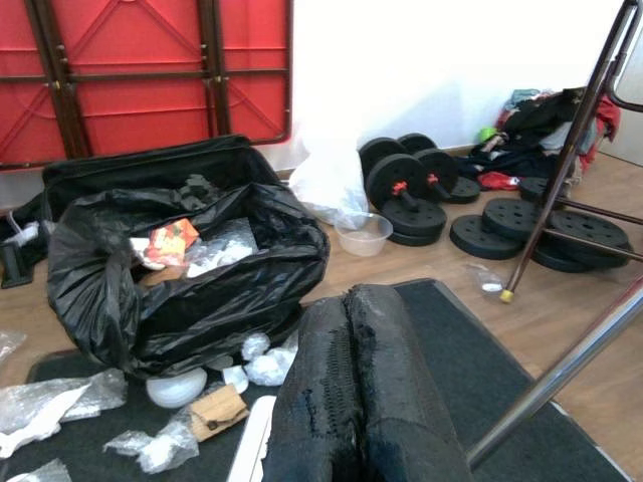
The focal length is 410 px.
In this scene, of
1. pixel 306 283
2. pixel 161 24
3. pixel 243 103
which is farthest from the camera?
pixel 243 103

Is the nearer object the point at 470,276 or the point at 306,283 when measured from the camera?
the point at 306,283

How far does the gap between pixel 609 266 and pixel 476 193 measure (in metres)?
0.49

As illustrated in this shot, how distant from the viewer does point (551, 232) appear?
1.06 meters

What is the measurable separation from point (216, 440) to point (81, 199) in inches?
21.35

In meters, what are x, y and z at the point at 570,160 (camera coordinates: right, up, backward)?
(0.642, 0.216, -1.077)

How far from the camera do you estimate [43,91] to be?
0.98 m

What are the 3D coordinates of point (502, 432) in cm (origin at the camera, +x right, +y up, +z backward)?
(17.8, -19.5, -41.4)

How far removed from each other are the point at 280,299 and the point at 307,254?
10.1 centimetres

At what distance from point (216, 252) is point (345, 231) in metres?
0.48

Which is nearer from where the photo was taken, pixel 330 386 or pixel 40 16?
pixel 330 386

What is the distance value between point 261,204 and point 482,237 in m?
0.68

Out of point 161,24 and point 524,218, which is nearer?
point 161,24

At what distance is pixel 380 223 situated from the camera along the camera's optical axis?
121.9 cm

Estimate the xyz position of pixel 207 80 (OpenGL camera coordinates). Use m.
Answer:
(-0.332, 0.443, -1.113)

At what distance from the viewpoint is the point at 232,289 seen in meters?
0.75

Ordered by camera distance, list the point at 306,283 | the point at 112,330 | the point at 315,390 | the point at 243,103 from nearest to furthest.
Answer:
the point at 315,390, the point at 112,330, the point at 306,283, the point at 243,103

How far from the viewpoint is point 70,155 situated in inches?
40.47

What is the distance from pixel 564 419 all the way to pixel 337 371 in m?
0.87

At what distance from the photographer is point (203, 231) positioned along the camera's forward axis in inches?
34.86

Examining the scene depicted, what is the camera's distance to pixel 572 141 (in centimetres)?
104.6

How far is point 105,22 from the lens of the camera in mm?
965

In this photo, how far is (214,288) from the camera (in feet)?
2.39
